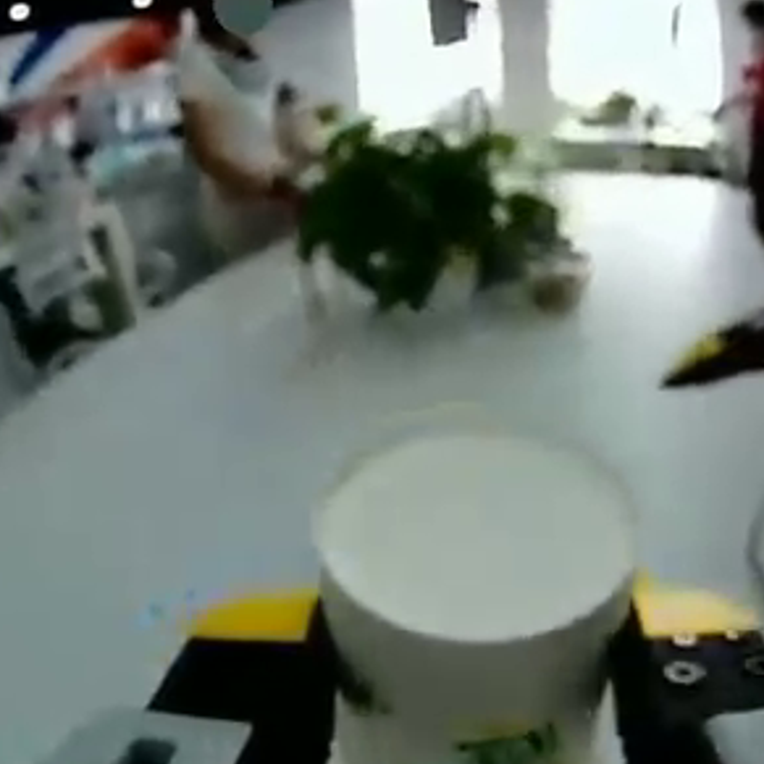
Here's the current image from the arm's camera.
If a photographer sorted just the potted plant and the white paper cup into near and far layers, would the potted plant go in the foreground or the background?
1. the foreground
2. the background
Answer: 2
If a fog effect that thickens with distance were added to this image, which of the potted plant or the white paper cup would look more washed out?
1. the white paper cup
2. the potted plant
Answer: 2
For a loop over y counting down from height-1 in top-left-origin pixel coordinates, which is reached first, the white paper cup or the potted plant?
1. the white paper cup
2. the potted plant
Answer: 1
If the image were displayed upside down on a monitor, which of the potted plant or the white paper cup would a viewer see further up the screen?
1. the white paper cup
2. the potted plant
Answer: 1
